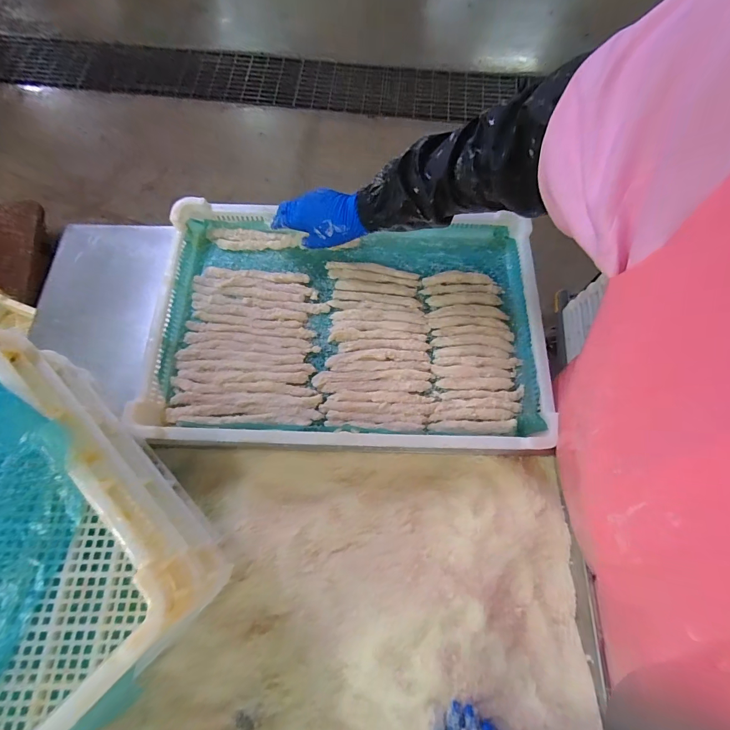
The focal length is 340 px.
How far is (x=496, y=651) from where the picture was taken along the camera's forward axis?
452 mm

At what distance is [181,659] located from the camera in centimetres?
45.8

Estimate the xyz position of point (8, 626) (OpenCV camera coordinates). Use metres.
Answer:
(-0.325, 0.238, 0.313)

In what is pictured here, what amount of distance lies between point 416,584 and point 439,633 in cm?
6.0

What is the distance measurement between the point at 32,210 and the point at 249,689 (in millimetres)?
2108

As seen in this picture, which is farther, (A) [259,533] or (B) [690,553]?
(A) [259,533]

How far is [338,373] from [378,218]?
228 millimetres

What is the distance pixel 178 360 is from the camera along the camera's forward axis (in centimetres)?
53.7

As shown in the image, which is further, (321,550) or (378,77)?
(378,77)

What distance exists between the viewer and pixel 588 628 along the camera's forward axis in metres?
0.448

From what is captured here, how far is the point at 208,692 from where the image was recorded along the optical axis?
18.18 inches

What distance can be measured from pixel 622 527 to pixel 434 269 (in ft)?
1.459

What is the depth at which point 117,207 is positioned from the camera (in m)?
1.987

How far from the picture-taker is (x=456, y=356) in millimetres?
537

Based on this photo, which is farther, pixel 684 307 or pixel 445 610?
pixel 445 610

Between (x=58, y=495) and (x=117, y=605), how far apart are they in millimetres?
124

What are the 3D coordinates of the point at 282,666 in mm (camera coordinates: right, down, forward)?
(-114, 416, 474)

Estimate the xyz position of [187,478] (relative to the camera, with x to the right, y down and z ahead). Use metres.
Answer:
(-0.286, 0.183, 0.554)

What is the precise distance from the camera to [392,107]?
92.43 inches

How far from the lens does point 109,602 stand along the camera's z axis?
32.2cm

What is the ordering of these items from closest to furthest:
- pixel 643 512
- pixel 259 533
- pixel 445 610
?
pixel 643 512 → pixel 445 610 → pixel 259 533

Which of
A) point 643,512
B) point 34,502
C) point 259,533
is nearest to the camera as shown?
point 643,512

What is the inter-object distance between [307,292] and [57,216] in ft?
7.042
